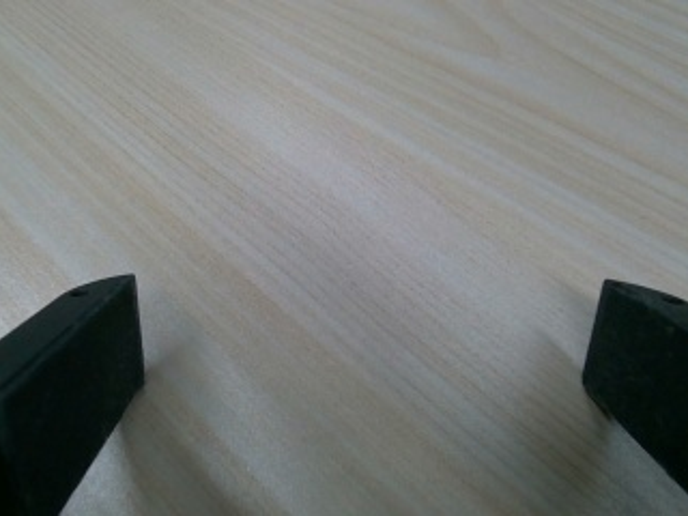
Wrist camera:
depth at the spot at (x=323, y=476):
9.1 cm
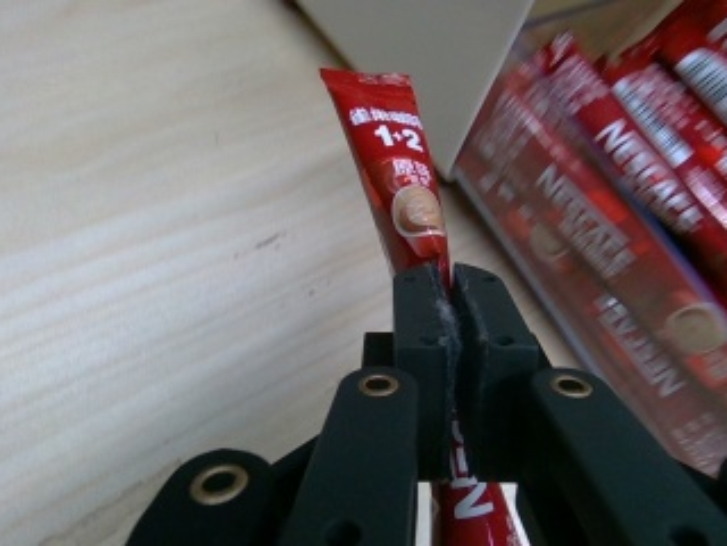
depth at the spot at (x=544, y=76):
15.7 cm
